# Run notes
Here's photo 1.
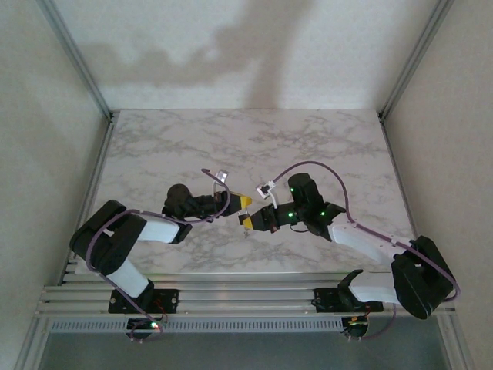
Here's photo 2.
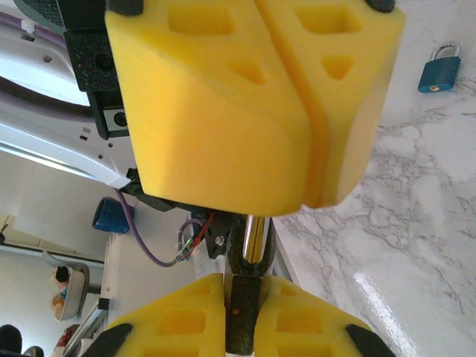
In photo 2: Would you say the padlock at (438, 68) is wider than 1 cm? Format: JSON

{"result": true}

